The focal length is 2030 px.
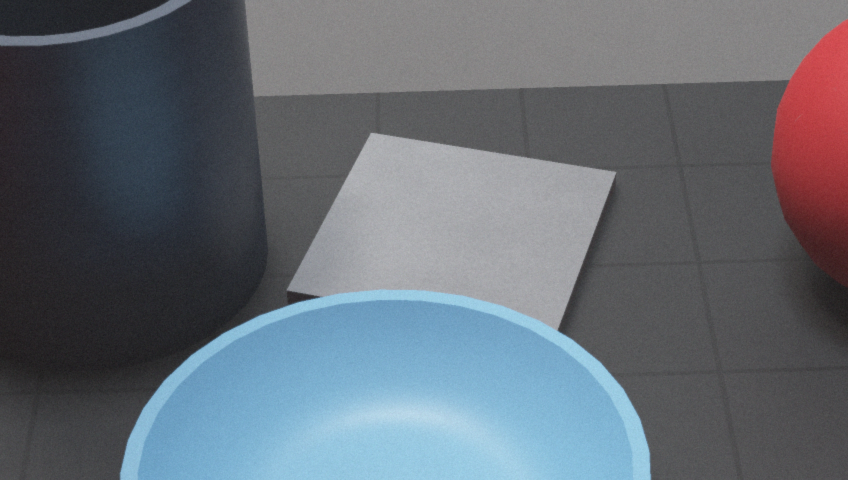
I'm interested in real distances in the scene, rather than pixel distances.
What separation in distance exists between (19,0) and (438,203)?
9.9 cm

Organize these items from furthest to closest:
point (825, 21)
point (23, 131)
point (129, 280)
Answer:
1. point (825, 21)
2. point (129, 280)
3. point (23, 131)

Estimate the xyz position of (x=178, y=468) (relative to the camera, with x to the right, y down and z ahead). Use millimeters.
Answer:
(-44, 41, 368)

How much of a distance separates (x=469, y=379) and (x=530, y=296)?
0.112 feet

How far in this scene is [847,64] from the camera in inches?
15.37

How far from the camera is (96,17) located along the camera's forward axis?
433 millimetres

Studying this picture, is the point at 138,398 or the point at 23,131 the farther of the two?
the point at 138,398

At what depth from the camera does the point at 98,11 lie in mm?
432

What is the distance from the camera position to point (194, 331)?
412mm

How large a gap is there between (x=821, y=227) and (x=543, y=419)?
2.64 inches

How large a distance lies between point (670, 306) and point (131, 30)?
0.128 metres

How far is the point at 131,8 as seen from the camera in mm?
431

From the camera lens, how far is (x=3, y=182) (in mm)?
379

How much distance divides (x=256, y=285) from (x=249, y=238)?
14 millimetres

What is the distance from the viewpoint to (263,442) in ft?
1.255

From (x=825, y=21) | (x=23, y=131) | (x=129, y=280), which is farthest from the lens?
(x=825, y=21)

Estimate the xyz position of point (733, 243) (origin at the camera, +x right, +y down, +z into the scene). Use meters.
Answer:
(0.066, 0.001, 0.435)

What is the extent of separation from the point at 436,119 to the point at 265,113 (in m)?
0.040

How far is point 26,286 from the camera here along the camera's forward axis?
395 mm

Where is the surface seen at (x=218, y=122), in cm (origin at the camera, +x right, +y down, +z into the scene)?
(-3.9, -2.3, 39.0)

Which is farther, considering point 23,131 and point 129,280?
point 129,280

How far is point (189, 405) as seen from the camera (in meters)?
0.376
